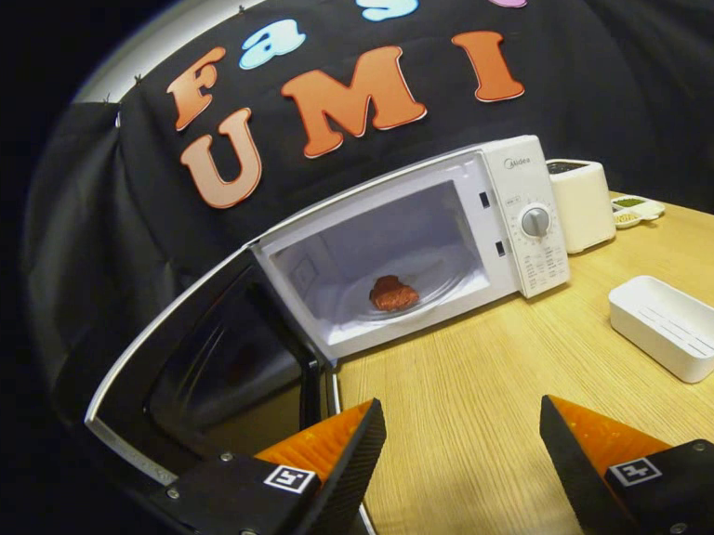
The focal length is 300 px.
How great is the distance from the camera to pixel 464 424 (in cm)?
25.4

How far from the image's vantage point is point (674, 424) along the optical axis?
4.42 inches

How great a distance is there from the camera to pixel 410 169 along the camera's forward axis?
1.132 ft

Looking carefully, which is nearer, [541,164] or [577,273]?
[541,164]

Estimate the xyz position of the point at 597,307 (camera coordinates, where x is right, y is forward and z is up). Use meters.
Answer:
(0.299, 0.294, -0.059)

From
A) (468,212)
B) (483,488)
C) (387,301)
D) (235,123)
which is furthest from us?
(235,123)

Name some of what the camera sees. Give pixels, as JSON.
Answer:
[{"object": "microwave", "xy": [447, 230]}, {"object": "door", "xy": [205, 370]}]

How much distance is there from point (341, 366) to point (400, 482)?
0.818ft

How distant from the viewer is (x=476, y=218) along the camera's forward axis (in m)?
0.36

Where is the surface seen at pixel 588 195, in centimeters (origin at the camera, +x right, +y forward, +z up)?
(35.1, 36.3, 14.0)

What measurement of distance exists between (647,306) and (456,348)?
0.25 m

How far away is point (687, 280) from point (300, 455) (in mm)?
484

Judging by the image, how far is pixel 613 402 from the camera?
0.18 meters

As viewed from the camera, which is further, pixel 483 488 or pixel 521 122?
pixel 521 122

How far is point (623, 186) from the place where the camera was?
25.87 inches

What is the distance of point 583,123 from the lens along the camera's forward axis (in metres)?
0.62

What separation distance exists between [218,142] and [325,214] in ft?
2.29

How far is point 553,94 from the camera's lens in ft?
1.98
